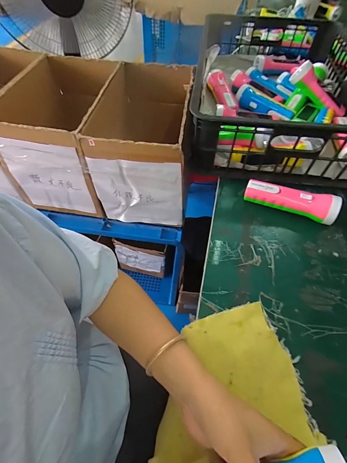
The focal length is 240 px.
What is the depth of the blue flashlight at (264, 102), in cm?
62.9
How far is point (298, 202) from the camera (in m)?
0.425
